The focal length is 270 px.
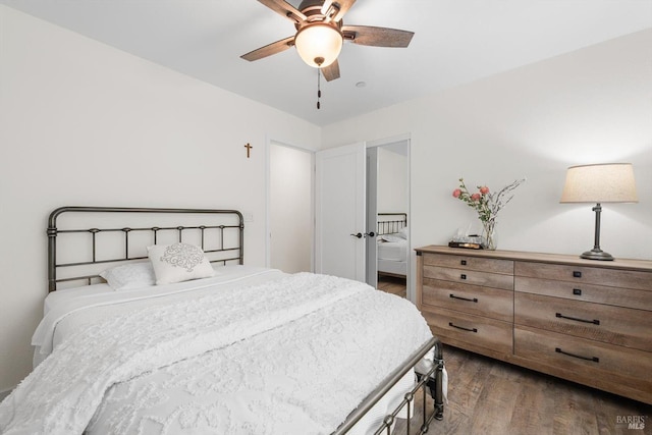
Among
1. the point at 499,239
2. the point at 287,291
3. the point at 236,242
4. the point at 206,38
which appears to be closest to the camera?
the point at 287,291

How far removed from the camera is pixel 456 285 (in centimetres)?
250

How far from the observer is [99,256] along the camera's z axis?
2.24 metres

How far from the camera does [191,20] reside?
6.40 ft

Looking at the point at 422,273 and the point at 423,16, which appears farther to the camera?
the point at 422,273

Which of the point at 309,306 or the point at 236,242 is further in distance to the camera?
the point at 236,242

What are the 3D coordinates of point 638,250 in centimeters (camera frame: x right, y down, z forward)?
(235, 25, 206)

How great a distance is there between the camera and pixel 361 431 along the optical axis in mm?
1117

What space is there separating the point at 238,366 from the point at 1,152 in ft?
7.53

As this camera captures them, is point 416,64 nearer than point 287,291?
No

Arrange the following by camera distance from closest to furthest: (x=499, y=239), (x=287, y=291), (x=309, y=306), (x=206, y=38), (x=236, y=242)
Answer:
1. (x=309, y=306)
2. (x=287, y=291)
3. (x=206, y=38)
4. (x=499, y=239)
5. (x=236, y=242)

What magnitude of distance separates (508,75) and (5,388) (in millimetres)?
4746

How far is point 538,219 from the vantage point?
8.10 feet

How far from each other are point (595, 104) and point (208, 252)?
12.3 feet

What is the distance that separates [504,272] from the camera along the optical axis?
2.26 metres

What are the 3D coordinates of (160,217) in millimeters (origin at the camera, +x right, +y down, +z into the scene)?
(-1559, 0, 2580)

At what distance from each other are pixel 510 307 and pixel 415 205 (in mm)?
1422

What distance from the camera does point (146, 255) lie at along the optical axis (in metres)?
2.49

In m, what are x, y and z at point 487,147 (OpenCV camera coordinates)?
(1.63, -0.71, 2.77)

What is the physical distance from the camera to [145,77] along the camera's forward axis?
8.12ft

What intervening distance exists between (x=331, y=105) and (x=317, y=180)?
1.12 metres

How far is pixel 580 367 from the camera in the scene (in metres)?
1.94

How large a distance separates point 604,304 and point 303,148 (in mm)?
3462
